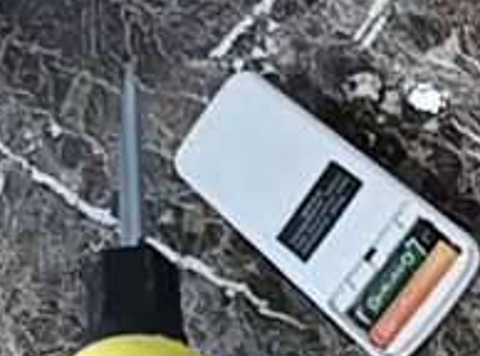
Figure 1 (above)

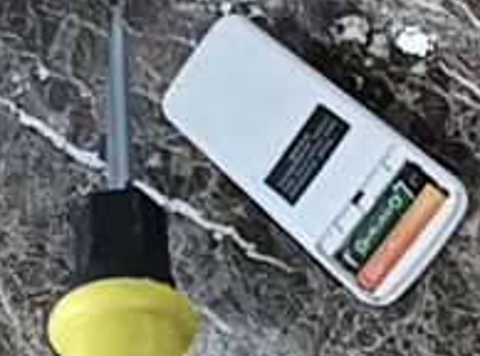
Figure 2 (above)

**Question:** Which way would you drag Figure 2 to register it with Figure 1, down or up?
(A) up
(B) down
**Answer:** B

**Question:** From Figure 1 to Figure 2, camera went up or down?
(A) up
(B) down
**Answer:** B

